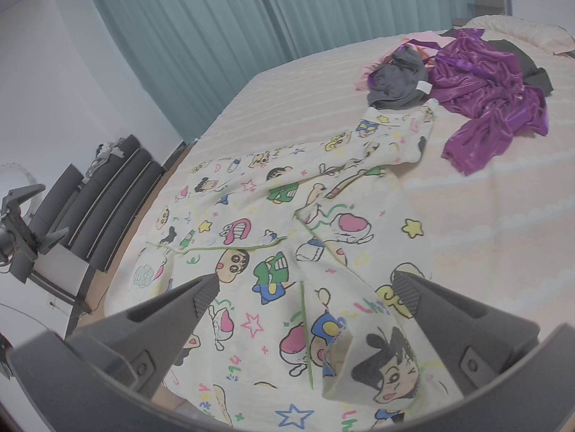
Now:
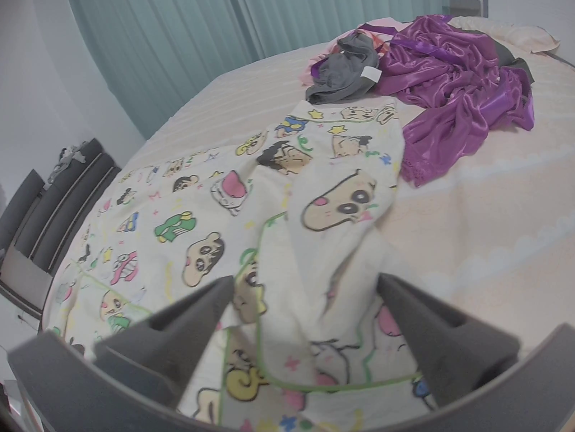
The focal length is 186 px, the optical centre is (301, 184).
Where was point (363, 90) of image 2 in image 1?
[416, 99]
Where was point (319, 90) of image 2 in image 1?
[380, 98]
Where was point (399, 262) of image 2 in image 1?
[461, 219]
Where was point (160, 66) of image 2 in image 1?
[194, 66]
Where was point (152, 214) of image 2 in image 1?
[251, 198]
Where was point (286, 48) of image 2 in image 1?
[318, 46]
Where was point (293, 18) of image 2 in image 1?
[325, 17]
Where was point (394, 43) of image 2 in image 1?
[439, 59]
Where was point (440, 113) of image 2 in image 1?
[479, 123]
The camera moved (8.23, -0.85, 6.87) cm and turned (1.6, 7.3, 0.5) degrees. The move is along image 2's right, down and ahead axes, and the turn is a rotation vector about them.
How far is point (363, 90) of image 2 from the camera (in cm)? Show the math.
Match in image 1: (416, 99)
Lens distortion: too large to triangulate
Estimated depth: about 26.2 cm
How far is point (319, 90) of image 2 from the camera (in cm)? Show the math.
Match in image 1: (380, 98)
Lens distortion: too large to triangulate
Estimated depth: about 27.9 cm
